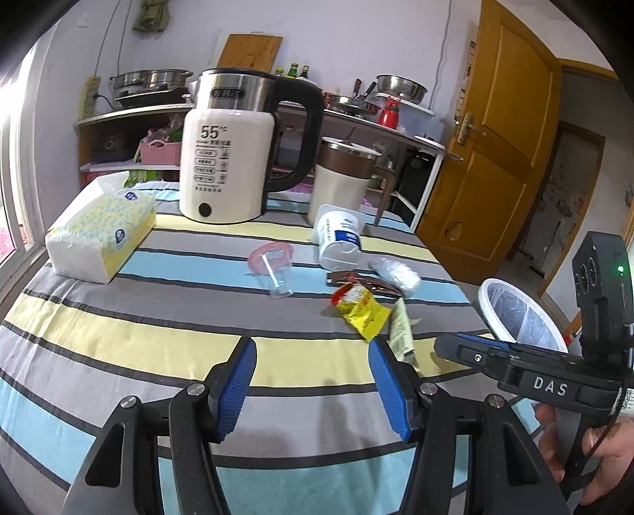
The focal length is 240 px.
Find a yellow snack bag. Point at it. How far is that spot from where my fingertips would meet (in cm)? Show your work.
Where the fingertips would meet: pixel (313, 340), depth ≈ 13.1 cm
Yellow snack bag: pixel (353, 299), depth ≈ 20.9 cm
Ahead = object depth − fingertip depth = 20.9 − 13.1 = 7.8 cm
Right of the fingertips ≈ 3.4 cm
Down from the fingertips ≈ -1.5 cm
Total distance = √(ahead² + right² + down²) = √(7.8² + 3.4² + (-1.5)²) = 8.6 cm
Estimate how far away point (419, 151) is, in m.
1.228
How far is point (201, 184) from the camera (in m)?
0.283
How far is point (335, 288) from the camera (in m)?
0.260
